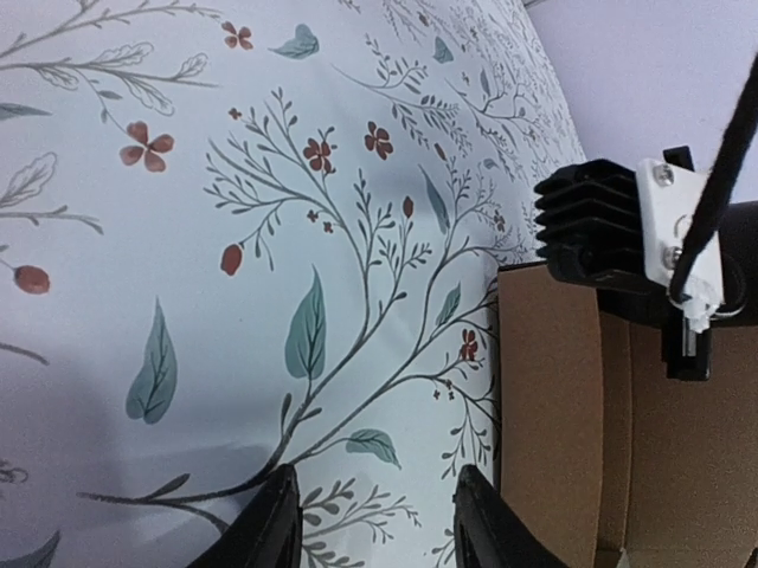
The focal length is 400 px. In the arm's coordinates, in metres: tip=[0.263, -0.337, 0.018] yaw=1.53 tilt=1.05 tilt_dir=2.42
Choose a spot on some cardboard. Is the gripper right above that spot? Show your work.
Cardboard: at (669, 494)
Spot straight below the gripper: (327, 475)
Error right in the picture ≈ 0.207 m
Error up in the picture ≈ -0.054 m
Picture right, in the arm's axes = (cos(yaw), sin(yaw)) = (cos(1.53), sin(1.53)) = (0.041, 0.999)
Picture up, in the arm's axes = (-sin(yaw), cos(yaw)) = (-0.999, 0.041)
Move = error right · picture right + error up · picture up = 0.207 · (0.041, 0.999) + (-0.054) · (-0.999, 0.041) = (0.062, 0.205) m
Target = tip + move = (0.263, -0.337) + (0.062, 0.205) = (0.325, -0.132) m
Length of the move = √(0.062² + 0.205²) = 0.214 m
Lined up (within 0.02 m)? 0.214 ≥ 0.02, so no
